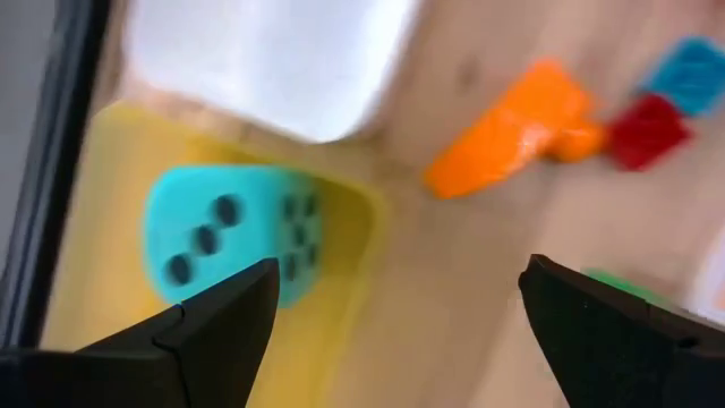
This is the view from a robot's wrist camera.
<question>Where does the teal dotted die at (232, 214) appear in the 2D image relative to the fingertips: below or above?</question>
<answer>above</answer>
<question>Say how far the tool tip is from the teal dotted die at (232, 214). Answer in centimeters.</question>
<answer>11.3 centimeters</answer>
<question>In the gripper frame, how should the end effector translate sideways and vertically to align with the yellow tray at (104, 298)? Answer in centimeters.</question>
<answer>left 23.1 centimeters; down 12.2 centimeters</answer>
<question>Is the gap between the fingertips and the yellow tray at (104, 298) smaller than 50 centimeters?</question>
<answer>yes</answer>
